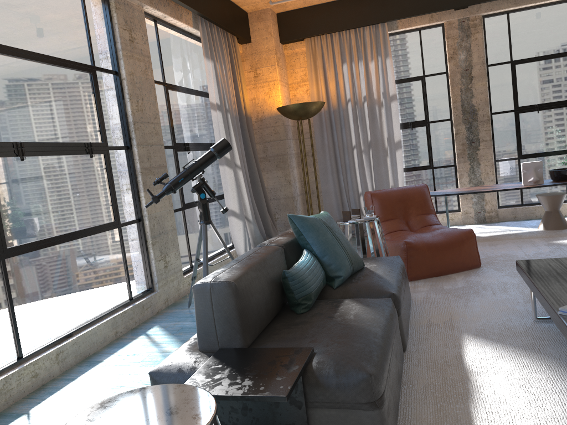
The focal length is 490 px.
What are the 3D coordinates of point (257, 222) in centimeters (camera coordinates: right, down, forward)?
(-33, 12, 608)

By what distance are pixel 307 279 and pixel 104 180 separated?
2.06 metres

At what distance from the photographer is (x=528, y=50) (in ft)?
20.6

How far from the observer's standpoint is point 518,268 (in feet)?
10.4

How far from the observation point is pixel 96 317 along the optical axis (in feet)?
11.8

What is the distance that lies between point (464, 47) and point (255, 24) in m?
2.77

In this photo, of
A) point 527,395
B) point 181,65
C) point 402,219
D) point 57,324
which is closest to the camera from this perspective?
point 527,395

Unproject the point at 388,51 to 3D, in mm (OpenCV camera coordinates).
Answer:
(1406, -2145, 6547)

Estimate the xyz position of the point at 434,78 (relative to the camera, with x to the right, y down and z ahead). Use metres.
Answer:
(2.04, -1.81, 6.63)

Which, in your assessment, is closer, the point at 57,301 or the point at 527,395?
the point at 527,395

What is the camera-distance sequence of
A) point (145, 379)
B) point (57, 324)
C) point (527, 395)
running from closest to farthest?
point (527, 395), point (145, 379), point (57, 324)

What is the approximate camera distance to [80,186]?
3.55 meters

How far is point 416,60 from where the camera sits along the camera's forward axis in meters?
6.66

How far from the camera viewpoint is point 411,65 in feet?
21.9

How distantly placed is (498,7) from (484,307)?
4540mm

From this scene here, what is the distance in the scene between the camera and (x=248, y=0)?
6.17 meters

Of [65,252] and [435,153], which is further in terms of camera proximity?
[435,153]

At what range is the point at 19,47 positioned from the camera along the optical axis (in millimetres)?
3126

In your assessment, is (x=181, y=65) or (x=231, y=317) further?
(x=181, y=65)

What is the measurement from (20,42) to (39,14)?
0.31 metres

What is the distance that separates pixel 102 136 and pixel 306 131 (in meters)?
3.79

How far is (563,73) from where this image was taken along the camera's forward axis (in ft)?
20.4

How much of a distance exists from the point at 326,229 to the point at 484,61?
4.54 meters
